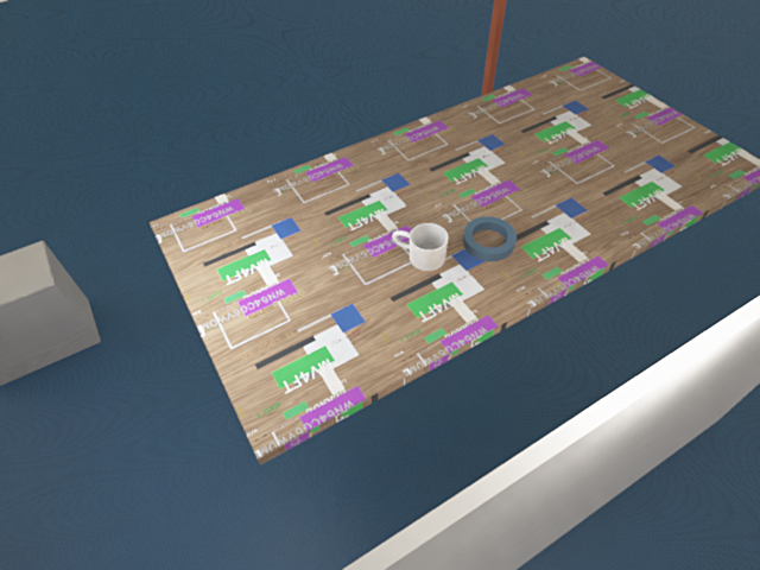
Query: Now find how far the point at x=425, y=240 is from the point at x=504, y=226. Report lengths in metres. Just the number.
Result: 0.174
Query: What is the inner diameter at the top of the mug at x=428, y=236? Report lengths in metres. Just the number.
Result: 0.074
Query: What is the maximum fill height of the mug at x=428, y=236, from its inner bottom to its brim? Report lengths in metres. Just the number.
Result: 0.059
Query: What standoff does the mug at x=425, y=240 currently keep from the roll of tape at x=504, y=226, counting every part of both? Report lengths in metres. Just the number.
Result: 0.047
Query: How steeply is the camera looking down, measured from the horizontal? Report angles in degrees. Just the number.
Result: 51
